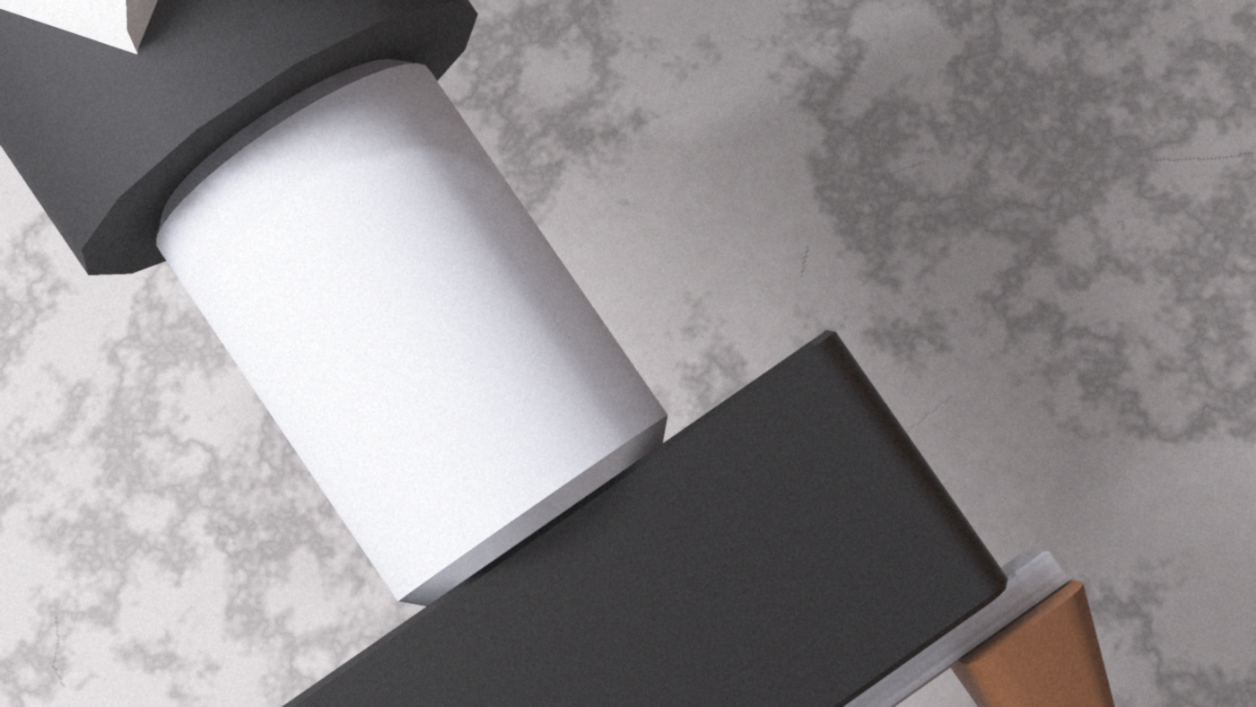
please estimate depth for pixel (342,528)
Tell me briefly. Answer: Depth: 446 millimetres.
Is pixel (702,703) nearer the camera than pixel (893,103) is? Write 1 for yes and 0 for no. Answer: 1
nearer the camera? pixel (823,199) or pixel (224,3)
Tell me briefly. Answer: Pixel (224,3) is closer.
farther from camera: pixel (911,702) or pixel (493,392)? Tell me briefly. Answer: Pixel (911,702) is further away.
